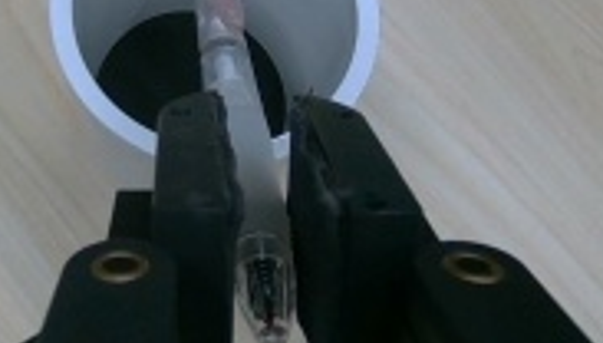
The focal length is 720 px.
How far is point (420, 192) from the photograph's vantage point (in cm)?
28.7

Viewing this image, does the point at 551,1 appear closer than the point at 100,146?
No

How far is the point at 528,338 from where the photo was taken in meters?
0.066

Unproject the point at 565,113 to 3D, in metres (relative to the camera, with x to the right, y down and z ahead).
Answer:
(0.106, -0.025, 0.310)

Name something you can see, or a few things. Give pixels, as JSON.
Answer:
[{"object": "clear pen", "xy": [238, 107]}]

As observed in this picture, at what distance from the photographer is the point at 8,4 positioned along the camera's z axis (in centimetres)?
26.3

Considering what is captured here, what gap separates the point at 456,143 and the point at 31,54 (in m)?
0.170

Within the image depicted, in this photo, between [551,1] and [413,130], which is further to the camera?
[551,1]

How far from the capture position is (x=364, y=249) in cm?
7.8

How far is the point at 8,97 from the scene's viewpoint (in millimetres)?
256

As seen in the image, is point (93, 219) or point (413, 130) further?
point (413, 130)

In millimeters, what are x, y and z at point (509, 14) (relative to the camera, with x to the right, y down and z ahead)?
(86, -67, 314)

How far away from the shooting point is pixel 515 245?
0.292 meters

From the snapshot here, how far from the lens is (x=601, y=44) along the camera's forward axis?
1.054ft

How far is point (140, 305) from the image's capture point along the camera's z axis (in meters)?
0.065

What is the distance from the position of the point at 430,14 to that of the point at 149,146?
172 mm

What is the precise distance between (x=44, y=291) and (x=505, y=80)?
0.656 feet
